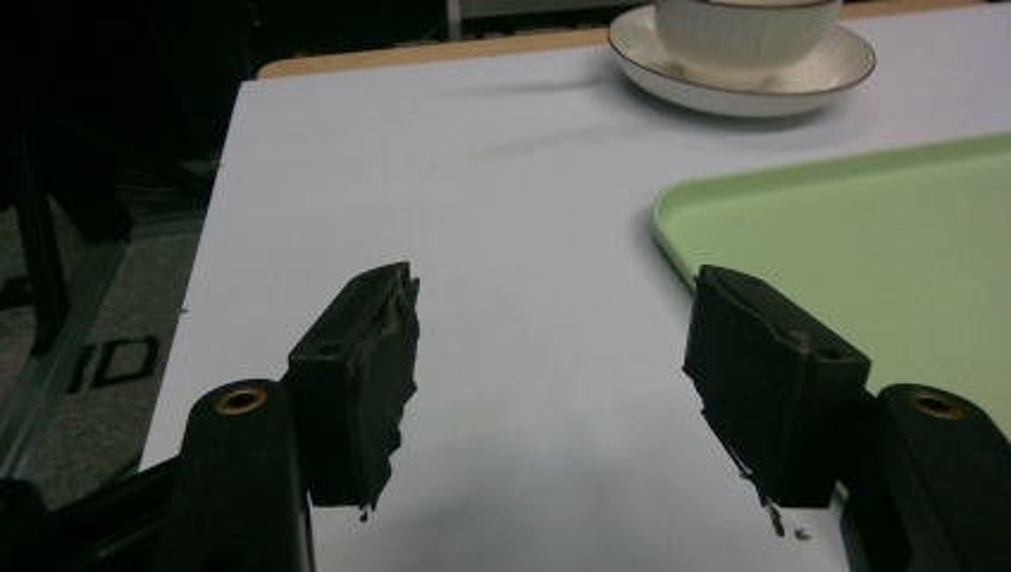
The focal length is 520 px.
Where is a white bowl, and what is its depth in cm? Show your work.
Position in the image: (735, 41)
Opposite edges: (661, 44), (816, 44)
Apparent size = 816 − 661 = 155 px
Real size ≈ 9.4 cm
Distance from the camera = focal length × real size / apparent size = 520 × 9.4 / 155 = 31.5 cm
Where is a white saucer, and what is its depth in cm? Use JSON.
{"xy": [833, 67], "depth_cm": 36.0}
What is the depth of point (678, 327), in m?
0.22
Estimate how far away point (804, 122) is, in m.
0.34
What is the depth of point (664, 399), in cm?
19.3
